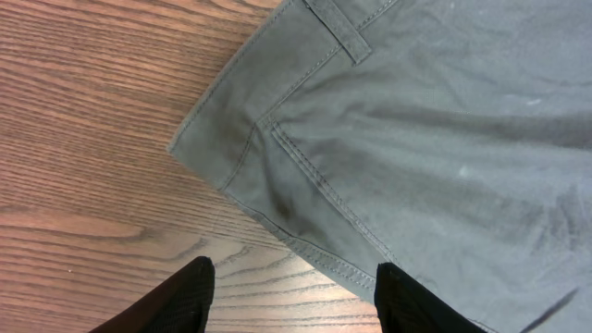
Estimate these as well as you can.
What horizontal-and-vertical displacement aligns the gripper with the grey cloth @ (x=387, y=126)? 5.6 centimetres right, 1.3 centimetres up
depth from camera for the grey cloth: About 18.5 centimetres
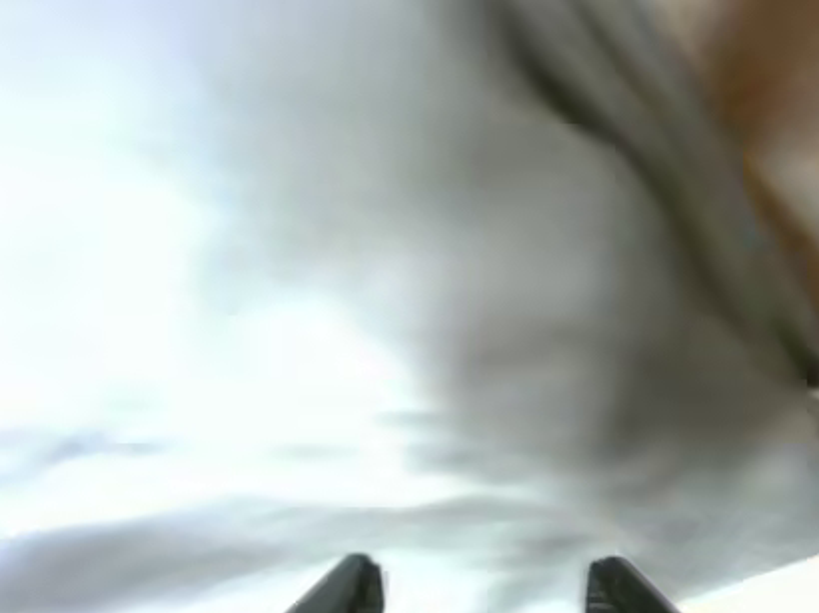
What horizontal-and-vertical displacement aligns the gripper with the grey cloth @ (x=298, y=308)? 3.7 centimetres left, 2.5 centimetres up
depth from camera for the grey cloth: About 13.0 centimetres
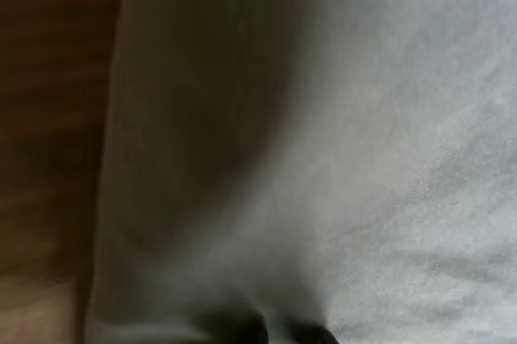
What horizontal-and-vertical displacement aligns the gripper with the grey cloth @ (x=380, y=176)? 2.4 centimetres right, 3.7 centimetres up
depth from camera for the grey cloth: About 9.8 centimetres
